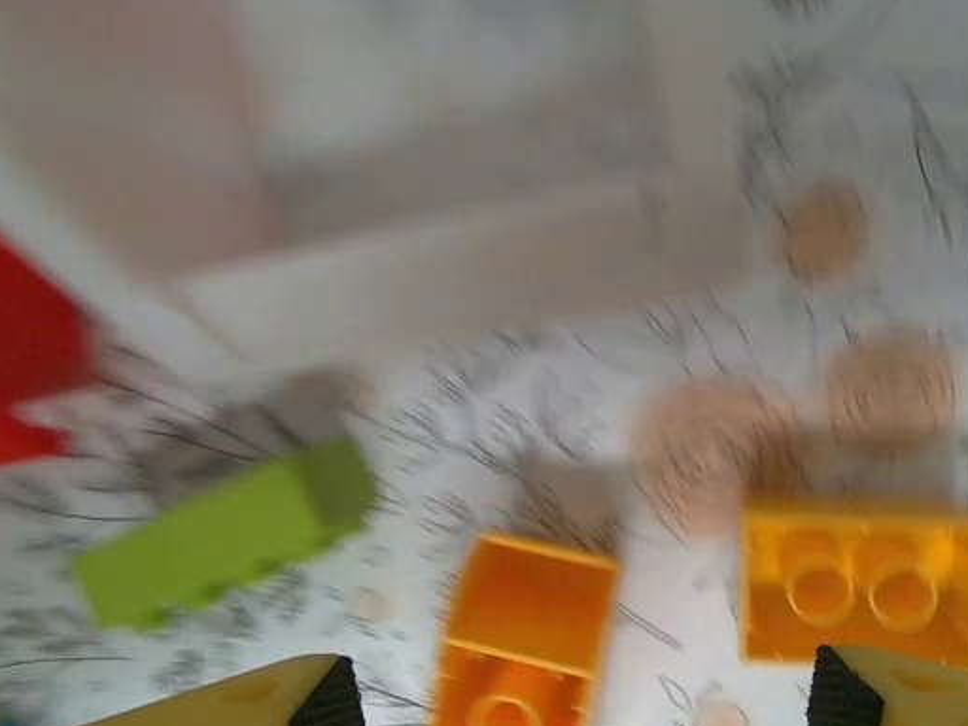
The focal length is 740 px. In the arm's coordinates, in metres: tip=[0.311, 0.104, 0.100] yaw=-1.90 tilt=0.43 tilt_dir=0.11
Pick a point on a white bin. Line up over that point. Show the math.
White bin: pixel (422, 282)
Where the gripper would land: (649, 536)
Offset right in the picture ≈ -0.038 m
Offset up in the picture ≈ 0.057 m
Picture right, in the arm's axes = (cos(yaw), sin(yaw)) = (cos(-1.90), sin(-1.90)) = (-0.323, -0.946)
Picture up, in the arm's axes = (-sin(yaw), cos(yaw)) = (0.946, -0.323)
Move = offset right · picture right + offset up · picture up = -0.038 · (-0.323, -0.946) + 0.057 · (0.946, -0.323) = (0.066, 0.018) m
Target = tip + move = (0.311, 0.104) + (0.066, 0.018) = (0.377, 0.122) m
Length of the move = √(0.066² + 0.018²) = 0.068 m
Lined up before the move (within 0.02 m)? 0.068 ≥ 0.02, so no
